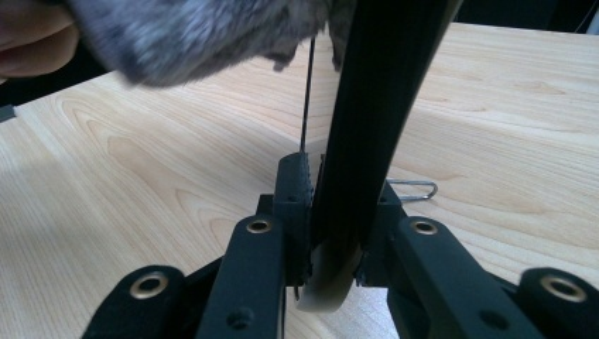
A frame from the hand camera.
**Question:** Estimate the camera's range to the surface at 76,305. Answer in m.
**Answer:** The surface at 76,305 sits about 0.160 m away.

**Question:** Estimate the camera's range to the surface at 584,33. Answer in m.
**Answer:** The surface at 584,33 sits about 1.347 m away.

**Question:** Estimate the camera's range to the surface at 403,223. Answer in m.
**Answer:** The surface at 403,223 sits about 0.074 m away.

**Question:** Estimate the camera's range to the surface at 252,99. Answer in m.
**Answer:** The surface at 252,99 sits about 0.324 m away.

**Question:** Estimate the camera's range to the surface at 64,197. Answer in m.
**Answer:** The surface at 64,197 sits about 0.232 m away.

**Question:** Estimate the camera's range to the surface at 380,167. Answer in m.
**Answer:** The surface at 380,167 sits about 0.065 m away.

